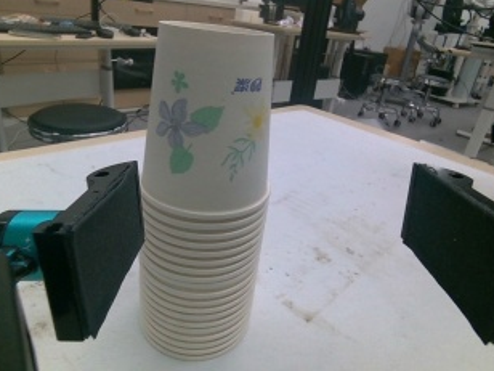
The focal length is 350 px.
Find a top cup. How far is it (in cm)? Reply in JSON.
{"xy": [206, 161], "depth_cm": 15.4}
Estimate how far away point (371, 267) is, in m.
0.302
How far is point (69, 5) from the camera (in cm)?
214.6
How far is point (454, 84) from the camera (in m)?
4.474
